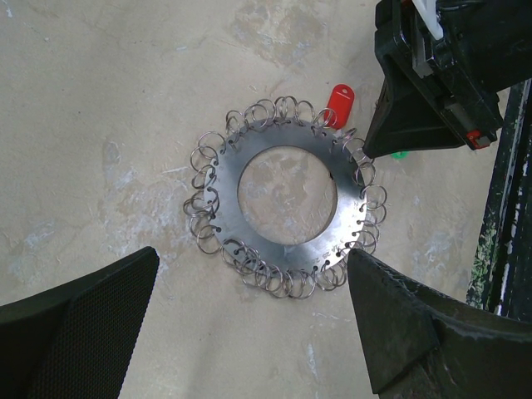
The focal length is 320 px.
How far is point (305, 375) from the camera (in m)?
0.249
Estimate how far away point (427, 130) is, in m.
0.232
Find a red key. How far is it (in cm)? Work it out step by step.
Pixel: (342, 96)
Opposite edges: (328, 103), (350, 110)
Size in the image = √((350 − 328)² + (110 − 103)²) = 23 px
Actual size ≈ 2.1 cm
Depth = focal length × actual size / size in the image = 320 × 2.1 / 23 = 29.2 cm
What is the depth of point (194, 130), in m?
0.277
